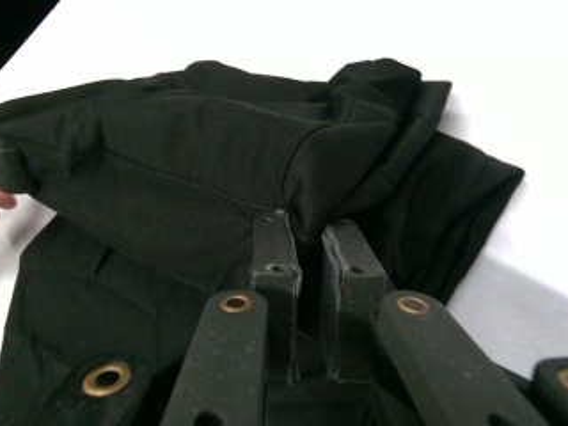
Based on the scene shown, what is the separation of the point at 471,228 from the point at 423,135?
0.111 ft

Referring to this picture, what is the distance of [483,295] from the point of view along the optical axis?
0.126m

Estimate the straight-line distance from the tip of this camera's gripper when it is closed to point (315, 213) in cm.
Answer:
1.5

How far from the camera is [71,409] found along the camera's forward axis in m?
0.047

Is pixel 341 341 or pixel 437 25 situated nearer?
pixel 341 341

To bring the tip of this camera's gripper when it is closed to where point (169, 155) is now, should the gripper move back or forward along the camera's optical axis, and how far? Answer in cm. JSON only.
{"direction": "forward", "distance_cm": 2.3}

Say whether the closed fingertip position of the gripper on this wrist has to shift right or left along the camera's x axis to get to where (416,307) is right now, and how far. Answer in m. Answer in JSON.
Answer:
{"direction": "right", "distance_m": 0.021}

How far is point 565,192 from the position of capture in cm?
12.7

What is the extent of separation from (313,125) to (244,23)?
19.6 cm

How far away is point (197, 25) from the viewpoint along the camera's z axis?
0.962 ft

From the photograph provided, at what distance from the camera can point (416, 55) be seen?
7.17 inches

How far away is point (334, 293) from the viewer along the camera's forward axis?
80 mm

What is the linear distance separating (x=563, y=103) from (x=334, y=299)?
0.121 meters

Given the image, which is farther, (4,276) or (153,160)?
(4,276)

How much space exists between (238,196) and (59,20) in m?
0.495

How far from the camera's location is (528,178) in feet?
0.440

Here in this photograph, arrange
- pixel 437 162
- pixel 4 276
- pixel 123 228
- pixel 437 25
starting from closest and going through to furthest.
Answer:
pixel 437 162, pixel 123 228, pixel 437 25, pixel 4 276

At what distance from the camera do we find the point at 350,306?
0.076m

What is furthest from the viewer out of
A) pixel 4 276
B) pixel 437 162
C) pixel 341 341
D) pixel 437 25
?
pixel 4 276

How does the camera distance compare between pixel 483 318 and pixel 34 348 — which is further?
pixel 34 348

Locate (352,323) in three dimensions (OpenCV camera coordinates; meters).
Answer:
(0.013, 0.022, 0.077)

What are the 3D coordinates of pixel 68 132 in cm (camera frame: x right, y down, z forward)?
(-9.1, -3.4, 15.6)

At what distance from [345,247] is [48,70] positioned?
450 mm

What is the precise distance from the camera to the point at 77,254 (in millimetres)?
217

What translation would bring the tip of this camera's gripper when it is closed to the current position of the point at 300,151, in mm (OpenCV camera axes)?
(2, -22, -14)

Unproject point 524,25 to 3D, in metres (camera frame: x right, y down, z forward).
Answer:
(0.098, -0.077, 0.163)

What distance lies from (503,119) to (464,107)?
1.6 cm
